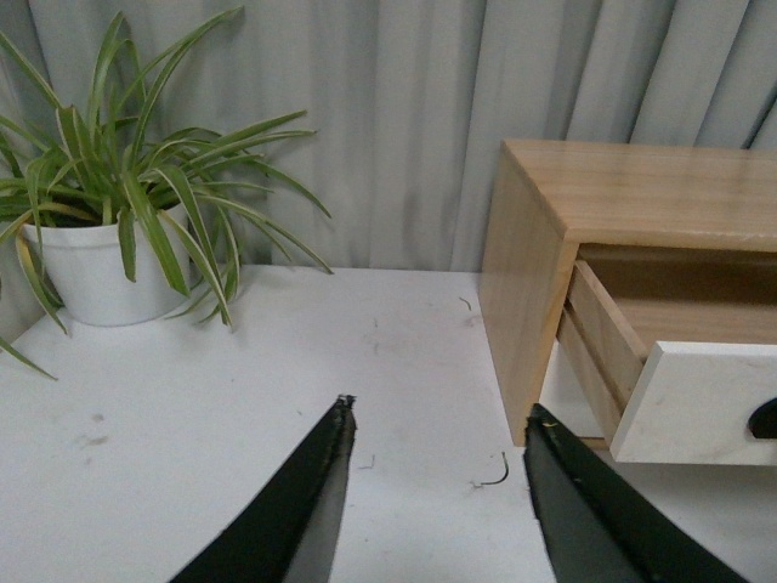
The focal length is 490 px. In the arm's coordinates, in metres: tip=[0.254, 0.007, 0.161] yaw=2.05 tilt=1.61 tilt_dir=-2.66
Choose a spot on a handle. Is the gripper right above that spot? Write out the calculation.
Handle: at (761, 424)
Where the gripper would land: below the image
Error right in the image ≈ 0.188 m
Error up in the image ≈ 0.108 m
Image right, in the arm's axes = (cos(yaw), sin(yaw)) = (cos(2.05), sin(2.05)) = (-0.461, 0.887)
Image up, in the arm's axes = (-sin(yaw), cos(yaw)) = (-0.887, -0.461)
Move = error right * image right + error up * image up = 0.188 * (-0.461, 0.887) + 0.108 * (-0.887, -0.461) = (-0.182, 0.117) m
Goal = tip + move = (0.254, 0.007) + (-0.182, 0.117) = (0.072, 0.124) m
Distance to move = sqrt((-0.182)^2 + 0.117^2) = 0.216 m
Lined up (within 0.02 m)? 0.216 >= 0.02, so no
